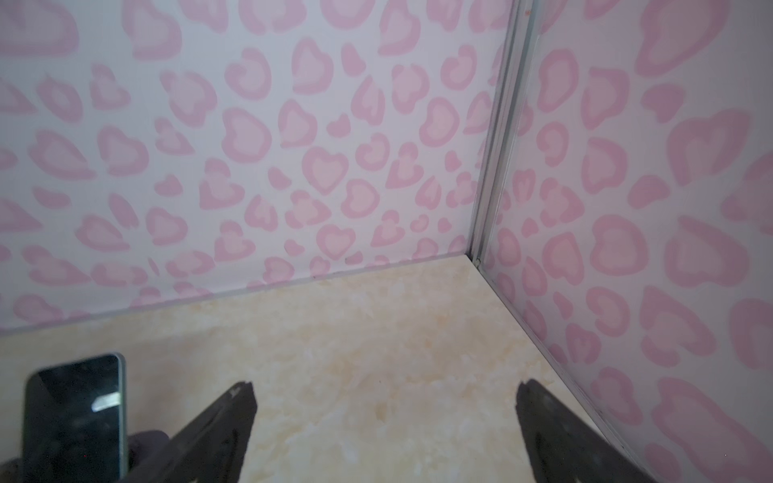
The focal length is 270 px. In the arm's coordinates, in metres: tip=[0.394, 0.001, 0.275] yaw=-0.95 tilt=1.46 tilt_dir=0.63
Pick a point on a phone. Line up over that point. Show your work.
Phone: pixel (73, 438)
Spot straight below the gripper: below the image
Offset right in the image ~ -0.283 m
Offset up in the image ~ 0.062 m
Image right, in the arm's axes = (cos(yaw), sin(yaw)) = (cos(-0.95), sin(-0.95)) = (0.582, -0.813)
Image up, in the arm's axes = (-sin(yaw), cos(yaw)) = (0.813, 0.582)
Move = offset right * image right + offset up * image up = -0.283 * (0.582, -0.813) + 0.062 * (0.813, 0.582) = (-0.114, 0.266) m
New position = tip + move = (0.394, 0.001) + (-0.114, 0.266) = (0.280, 0.267) m
Distance to move = sqrt((-0.114)**2 + 0.266**2) = 0.289 m
Lined up before moving (within 0.02 m)? 0.289 >= 0.02, so no
